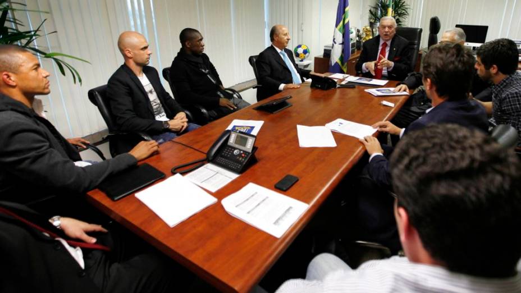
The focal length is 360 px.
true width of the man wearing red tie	0.47 m
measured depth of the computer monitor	4.77 m
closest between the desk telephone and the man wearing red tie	the desk telephone
